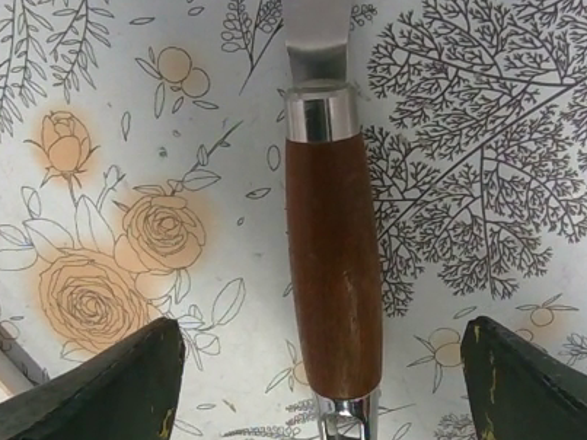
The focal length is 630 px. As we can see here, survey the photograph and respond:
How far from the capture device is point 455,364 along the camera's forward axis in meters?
0.198

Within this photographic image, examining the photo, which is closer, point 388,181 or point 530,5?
point 530,5

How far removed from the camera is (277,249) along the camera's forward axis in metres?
0.195

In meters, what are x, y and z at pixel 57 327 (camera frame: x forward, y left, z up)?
(0.224, 0.083, -0.038)

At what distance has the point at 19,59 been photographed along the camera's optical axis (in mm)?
188

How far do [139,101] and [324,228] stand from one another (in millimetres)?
67

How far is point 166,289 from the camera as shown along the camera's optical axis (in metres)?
0.209

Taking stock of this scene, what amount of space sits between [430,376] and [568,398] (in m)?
0.115

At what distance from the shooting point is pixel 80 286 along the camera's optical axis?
0.215 m

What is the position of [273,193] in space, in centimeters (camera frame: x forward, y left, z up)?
(18.8, 0.6, 0.8)

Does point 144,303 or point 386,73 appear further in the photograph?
point 144,303

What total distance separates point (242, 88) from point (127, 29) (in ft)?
0.116

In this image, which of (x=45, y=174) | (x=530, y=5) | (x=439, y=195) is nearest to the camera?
(x=530, y=5)

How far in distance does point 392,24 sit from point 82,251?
0.398 feet

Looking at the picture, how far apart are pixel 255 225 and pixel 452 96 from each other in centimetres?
6.9

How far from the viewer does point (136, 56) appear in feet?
0.593

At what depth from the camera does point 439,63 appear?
16.5 centimetres

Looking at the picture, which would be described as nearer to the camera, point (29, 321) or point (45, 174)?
point (45, 174)

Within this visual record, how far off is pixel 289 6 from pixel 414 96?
0.040m

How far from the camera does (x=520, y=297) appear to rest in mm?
185

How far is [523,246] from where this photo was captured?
0.179m

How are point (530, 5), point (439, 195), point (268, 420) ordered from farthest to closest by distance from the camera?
point (268, 420), point (439, 195), point (530, 5)

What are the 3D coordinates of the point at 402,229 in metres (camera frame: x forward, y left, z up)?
(0.184, -0.032, -0.003)
